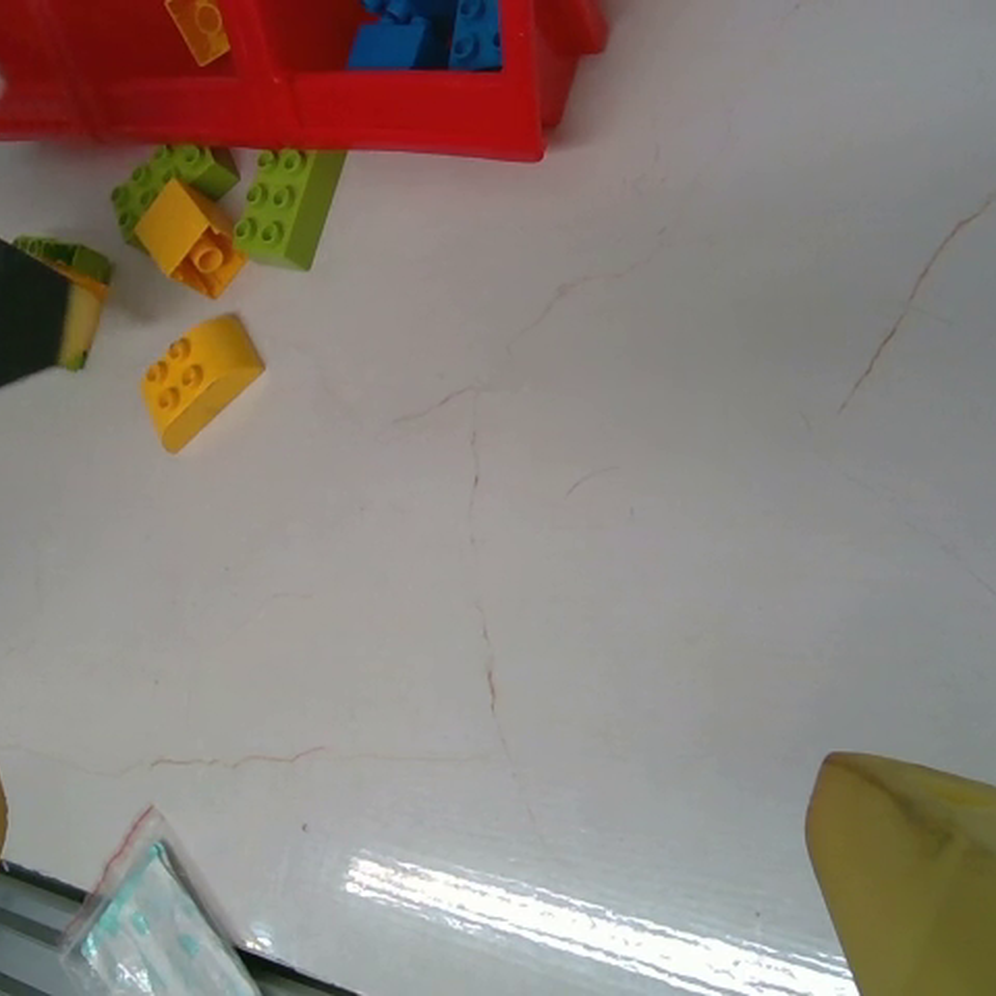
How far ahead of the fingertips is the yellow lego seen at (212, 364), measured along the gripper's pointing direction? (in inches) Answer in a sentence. The along-axis distance from the fingertips to the yellow lego seen at (212, 364) works out to 10.9 inches.
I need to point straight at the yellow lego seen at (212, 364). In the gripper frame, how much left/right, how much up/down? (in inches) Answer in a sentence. The gripper should go 3.3 inches to the left and 1.4 inches down.
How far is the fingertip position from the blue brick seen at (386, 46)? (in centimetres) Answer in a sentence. From the fingertips, the distance to the blue brick seen at (386, 46) comes to 30.1 centimetres.
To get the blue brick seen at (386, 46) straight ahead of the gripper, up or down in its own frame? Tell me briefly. It's up.
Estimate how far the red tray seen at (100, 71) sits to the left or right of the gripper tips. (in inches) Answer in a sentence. Relative to the jaws, the side-to-side position of the red tray seen at (100, 71) is 5.6 inches to the left.
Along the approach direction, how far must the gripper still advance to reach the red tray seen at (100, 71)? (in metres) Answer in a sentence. The red tray seen at (100, 71) lies ahead of the gripper tips, along the gripper axis, by 0.358 metres.
